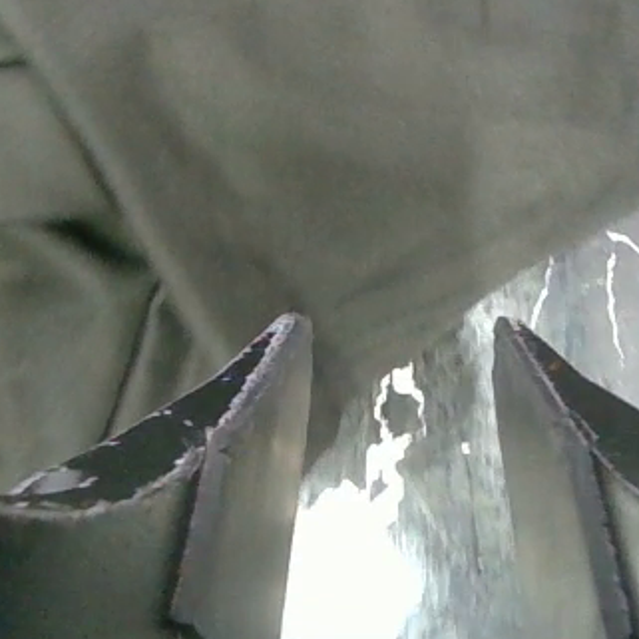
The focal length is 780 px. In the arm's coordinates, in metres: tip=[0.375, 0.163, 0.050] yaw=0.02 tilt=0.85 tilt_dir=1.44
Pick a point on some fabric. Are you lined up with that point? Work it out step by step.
Fabric: pixel (148, 66)
Where the gripper would land if lowered straight down: (377, 315)
Gap right in the picture ≈ -0.049 m
Gap up in the picture ≈ 0.055 m
Picture right, in the arm's axes = (cos(yaw), sin(yaw)) = (cos(0.02), sin(0.02)) = (1.000, 0.020)
Picture up, in the arm's axes = (-sin(yaw), cos(yaw)) = (-0.020, 1.000)
Move = gap right * picture right + gap up * picture up = -0.049 * (1.000, 0.020) + 0.055 * (-0.020, 1.000) = (-0.050, 0.054) m
Goal = tip + move = (0.375, 0.163) + (-0.050, 0.054) = (0.325, 0.217) m
Length of the move = sqrt((-0.050)^2 + 0.054^2) = 0.074 m
Lined up (within 0.02 m)? 0.074 >= 0.02, so no
